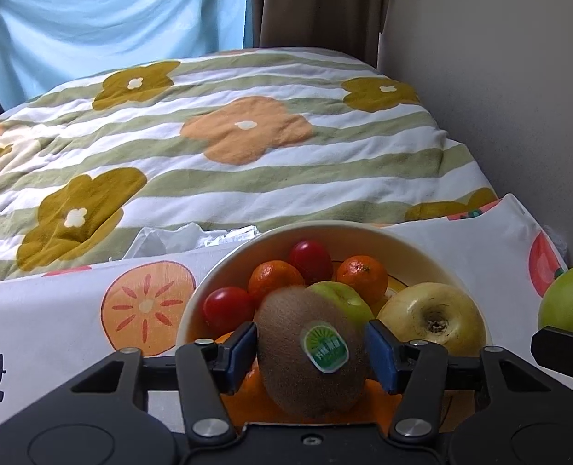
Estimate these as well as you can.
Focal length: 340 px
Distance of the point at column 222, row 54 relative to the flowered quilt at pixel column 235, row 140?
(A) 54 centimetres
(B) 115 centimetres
(A)
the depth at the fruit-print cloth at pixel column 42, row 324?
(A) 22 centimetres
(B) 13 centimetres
(A)
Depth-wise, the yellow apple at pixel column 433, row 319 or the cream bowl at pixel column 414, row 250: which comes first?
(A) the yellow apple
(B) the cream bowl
(A)
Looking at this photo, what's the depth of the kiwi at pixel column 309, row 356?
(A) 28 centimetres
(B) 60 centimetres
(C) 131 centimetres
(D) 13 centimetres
(D)
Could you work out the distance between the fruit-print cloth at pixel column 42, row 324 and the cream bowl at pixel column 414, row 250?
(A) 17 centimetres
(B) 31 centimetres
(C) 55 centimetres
(B)
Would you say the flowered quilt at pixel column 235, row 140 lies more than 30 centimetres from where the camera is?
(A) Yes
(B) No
(A)
